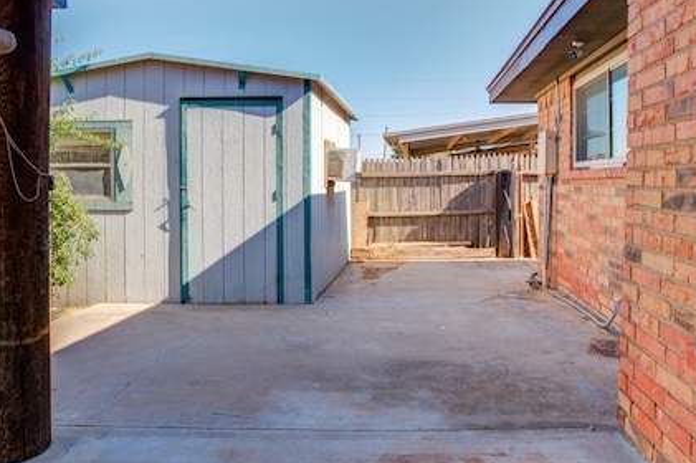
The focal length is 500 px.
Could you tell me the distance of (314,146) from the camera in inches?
219

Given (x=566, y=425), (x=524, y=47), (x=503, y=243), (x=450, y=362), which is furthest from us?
(x=503, y=243)

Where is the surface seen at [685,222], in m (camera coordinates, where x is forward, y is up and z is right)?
(1.66, 0.03, 1.20)

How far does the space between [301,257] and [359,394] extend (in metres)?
2.54

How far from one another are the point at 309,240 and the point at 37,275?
3.11m

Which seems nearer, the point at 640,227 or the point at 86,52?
the point at 640,227

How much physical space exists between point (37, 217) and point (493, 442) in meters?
2.25

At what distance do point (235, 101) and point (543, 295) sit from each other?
384 cm

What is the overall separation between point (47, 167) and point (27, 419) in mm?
1084

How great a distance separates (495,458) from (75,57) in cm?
542

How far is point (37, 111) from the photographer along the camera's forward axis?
2266 mm

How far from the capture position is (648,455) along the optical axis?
6.55 feet

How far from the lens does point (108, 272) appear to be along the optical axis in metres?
5.50

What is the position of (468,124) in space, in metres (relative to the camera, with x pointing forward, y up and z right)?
(10.48, 2.34, 2.67)

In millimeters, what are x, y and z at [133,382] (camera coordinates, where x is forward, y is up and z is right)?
(3201, -890, -1269)

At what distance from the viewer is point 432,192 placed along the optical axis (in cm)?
910

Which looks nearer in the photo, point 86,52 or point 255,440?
point 255,440

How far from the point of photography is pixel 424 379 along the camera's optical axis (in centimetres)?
307

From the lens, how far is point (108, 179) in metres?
5.44

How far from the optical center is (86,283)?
18.2 feet

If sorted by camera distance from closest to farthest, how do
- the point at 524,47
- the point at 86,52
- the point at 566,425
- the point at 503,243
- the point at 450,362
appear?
the point at 566,425
the point at 450,362
the point at 524,47
the point at 86,52
the point at 503,243

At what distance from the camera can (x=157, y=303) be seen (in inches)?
213
